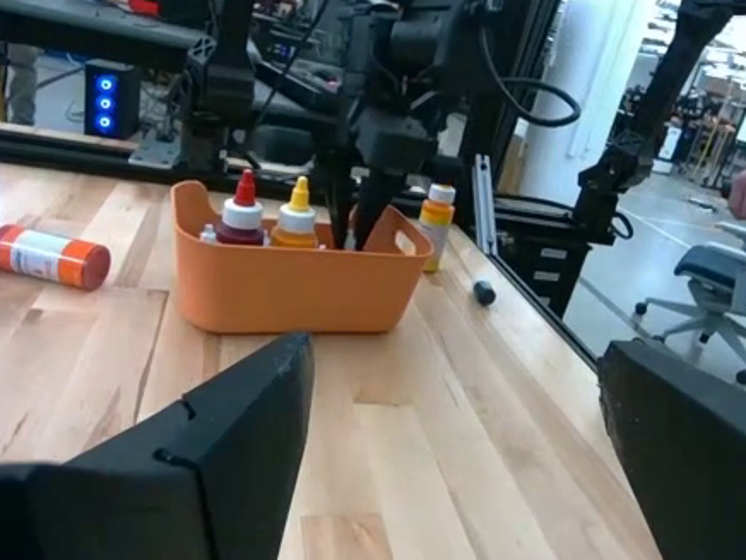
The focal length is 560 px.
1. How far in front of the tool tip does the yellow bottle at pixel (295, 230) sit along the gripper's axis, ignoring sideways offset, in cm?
33.0 centimeters
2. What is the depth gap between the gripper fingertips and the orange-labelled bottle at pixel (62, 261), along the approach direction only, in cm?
30.2 centimeters
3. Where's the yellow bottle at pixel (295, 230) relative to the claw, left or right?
left
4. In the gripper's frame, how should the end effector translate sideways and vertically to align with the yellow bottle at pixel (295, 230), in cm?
left 10.5 centimeters; down 7.4 centimeters
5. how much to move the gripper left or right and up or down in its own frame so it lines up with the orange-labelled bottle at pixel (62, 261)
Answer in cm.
left 28.2 centimeters; down 9.1 centimeters
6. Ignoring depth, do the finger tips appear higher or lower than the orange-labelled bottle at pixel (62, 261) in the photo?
lower
